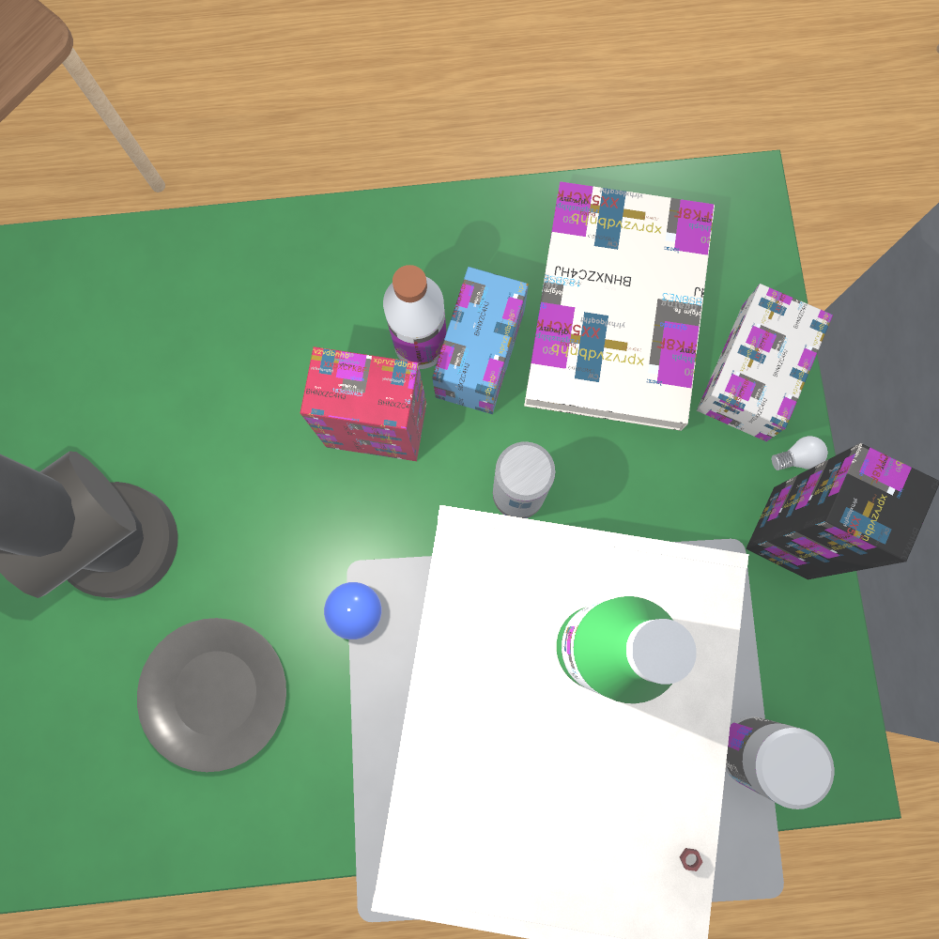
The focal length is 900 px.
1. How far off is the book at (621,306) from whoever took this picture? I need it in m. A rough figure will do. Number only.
0.93
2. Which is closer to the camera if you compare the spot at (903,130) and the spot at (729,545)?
spot at (729,545)
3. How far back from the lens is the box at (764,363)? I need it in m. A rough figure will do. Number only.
0.88
